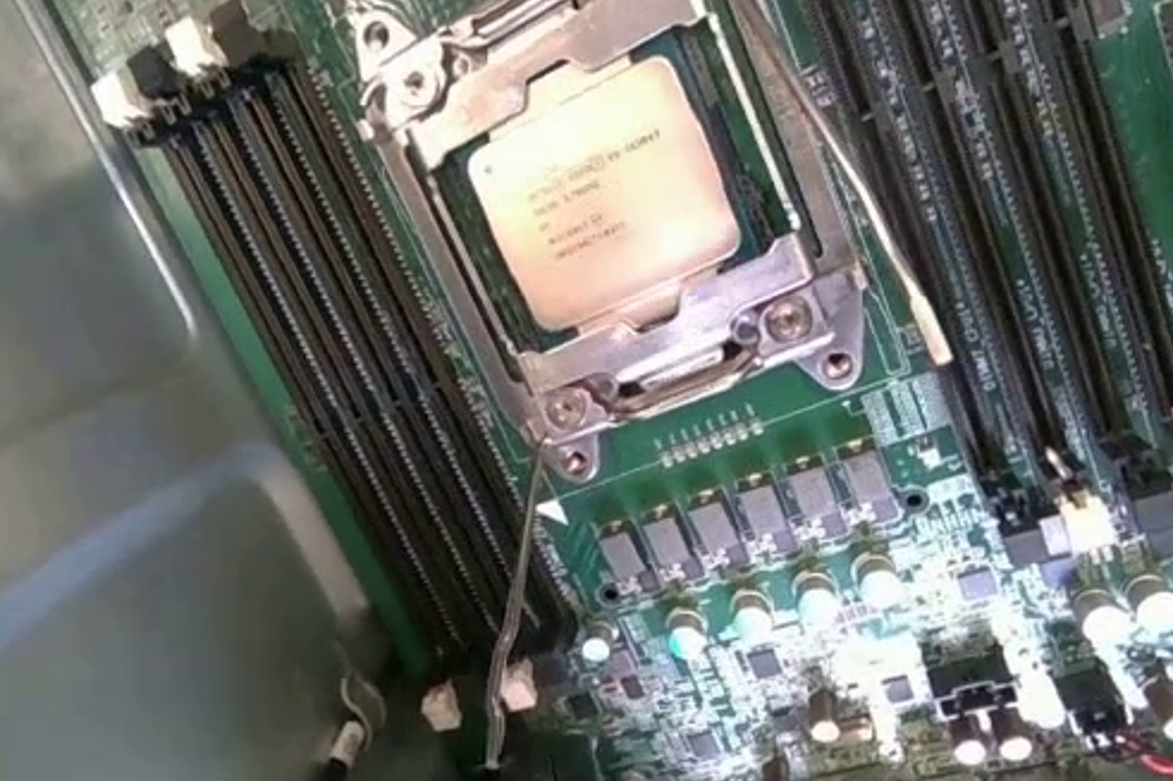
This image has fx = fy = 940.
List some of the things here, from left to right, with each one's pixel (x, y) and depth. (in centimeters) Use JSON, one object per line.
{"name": "black RAM slot", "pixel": [261, 158], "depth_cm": 19.6}
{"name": "cylindrical capacitor", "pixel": [596, 646], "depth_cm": 21.2}
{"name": "cylindrical capacitor", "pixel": [686, 629], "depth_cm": 20.3}
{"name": "cylindrical capacitor", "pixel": [753, 615], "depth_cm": 19.7}
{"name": "cylindrical capacitor", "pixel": [818, 595], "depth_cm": 19.1}
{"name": "cylindrical capacitor", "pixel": [823, 705], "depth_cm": 20.5}
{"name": "cylindrical capacitor", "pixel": [877, 581], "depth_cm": 18.7}
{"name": "cylindrical capacitor", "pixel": [971, 748], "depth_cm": 19.0}
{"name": "cylindrical capacitor", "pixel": [1011, 732], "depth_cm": 18.9}
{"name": "cylindrical capacitor", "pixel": [1100, 617], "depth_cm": 17.7}

